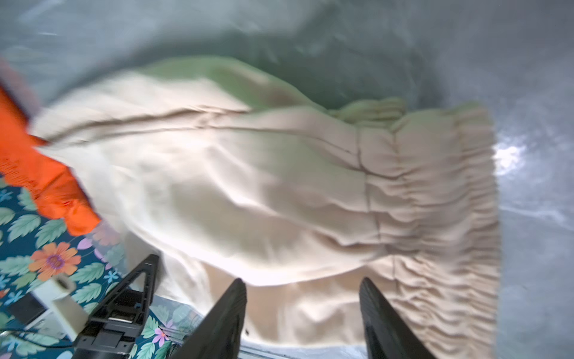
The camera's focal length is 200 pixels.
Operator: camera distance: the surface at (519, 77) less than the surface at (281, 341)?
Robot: Yes.
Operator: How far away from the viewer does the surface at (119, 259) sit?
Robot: About 20.6 inches.
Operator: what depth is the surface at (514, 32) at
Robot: About 2.9 inches.
